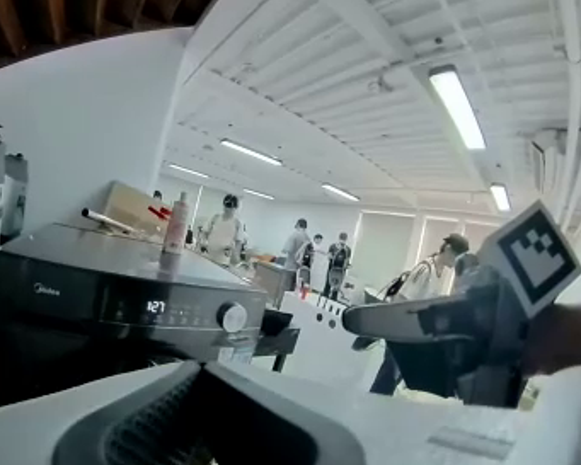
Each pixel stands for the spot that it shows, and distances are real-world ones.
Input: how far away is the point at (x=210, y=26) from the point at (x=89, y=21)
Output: distance from the point at (x=89, y=21) to the point at (x=210, y=26) is roughly 3 feet
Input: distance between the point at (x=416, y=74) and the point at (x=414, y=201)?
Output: Measured in 3D, the distance from the point at (x=416, y=74) to the point at (x=414, y=201) is 13 feet.
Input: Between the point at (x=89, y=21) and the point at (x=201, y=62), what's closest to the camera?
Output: Of the point at (x=89, y=21) and the point at (x=201, y=62), the shallower in depth is the point at (x=89, y=21).
